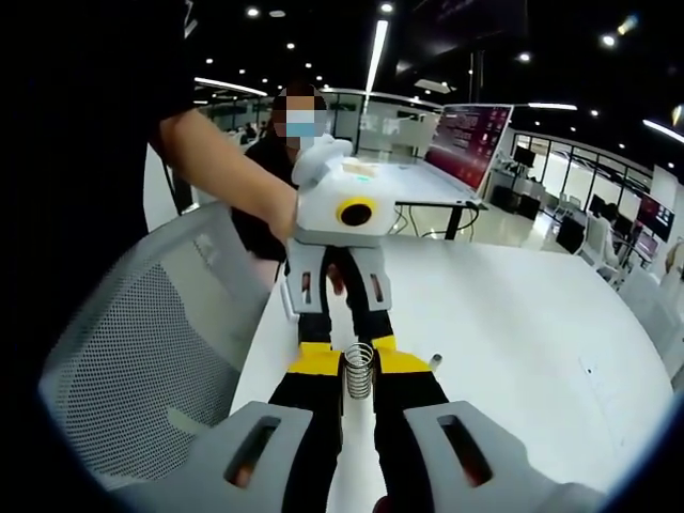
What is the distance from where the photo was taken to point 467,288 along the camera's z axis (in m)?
0.42

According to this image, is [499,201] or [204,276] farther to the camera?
[499,201]

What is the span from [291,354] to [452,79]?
5533 mm

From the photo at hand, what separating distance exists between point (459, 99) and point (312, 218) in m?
5.85

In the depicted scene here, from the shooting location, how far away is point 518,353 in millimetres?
270

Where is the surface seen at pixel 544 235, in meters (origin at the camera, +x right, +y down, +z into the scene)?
(3.803, -0.326, 3.272)

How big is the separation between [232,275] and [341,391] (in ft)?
0.90

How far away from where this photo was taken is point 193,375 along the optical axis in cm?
18.2

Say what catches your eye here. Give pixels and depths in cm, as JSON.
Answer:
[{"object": "spring", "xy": [359, 372], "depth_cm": 11.2}]

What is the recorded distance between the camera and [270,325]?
0.990ft

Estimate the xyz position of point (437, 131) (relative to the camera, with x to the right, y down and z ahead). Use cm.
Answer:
(28.4, -39.7, 63.7)

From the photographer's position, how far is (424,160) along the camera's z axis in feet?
2.29

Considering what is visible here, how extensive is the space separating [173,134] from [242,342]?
304mm

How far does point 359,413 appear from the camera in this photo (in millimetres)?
204

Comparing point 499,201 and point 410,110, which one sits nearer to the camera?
point 499,201

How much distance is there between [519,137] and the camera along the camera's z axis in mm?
4346

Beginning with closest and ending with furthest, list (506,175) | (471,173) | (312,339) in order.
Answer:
(312,339) → (471,173) → (506,175)

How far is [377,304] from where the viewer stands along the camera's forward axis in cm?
17.7
